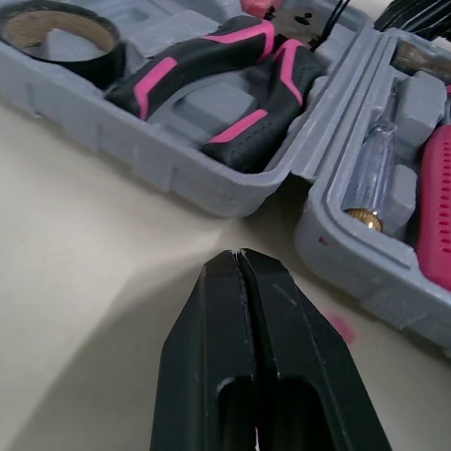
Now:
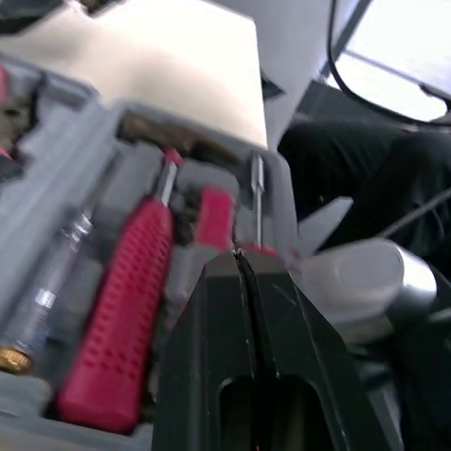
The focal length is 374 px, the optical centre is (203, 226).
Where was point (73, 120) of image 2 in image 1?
[355, 37]
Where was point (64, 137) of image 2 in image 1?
[353, 50]
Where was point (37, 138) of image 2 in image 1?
[329, 46]
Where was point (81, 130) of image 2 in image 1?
[366, 46]
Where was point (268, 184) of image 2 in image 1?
out of view
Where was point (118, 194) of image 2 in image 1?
[415, 110]
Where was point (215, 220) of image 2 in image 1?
out of view
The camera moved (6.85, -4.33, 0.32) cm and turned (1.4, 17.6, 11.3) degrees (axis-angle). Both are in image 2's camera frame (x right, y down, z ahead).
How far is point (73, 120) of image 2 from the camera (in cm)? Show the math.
Match in image 1: (355, 37)
Lens distortion: small
Without the rotation = (355, 37) rotated by (-1.4, -17.6, -11.3) degrees = (197, 45)
Parallax in x = 197 - 73 = 124 px
Pixels from centre = 197 - 203 = -6 px
Depth = (focal length · move right - pixels from centre · move ahead) / parallax = (374 · 6.85 - (-6) · 0.32) / 124 = (2561.9 - (-1.92)) / 124 = 2563.82 / 124 = 20.7 cm
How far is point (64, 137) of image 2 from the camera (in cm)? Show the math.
Match in image 1: (353, 50)
Lens distortion: small
Without the rotation = (353, 50) rotated by (-1.4, -17.6, -11.3) degrees = (197, 57)
Parallax in x = 197 - 64 = 133 px
Pixels from centre = 197 - 203 = -6 px
Depth = (focal length · move right - pixels from centre · move ahead) / parallax = (374 · 6.85 - (-6) · 0.32) / 133 = (2561.9 - (-1.92)) / 133 = 2563.82 / 133 = 19.3 cm
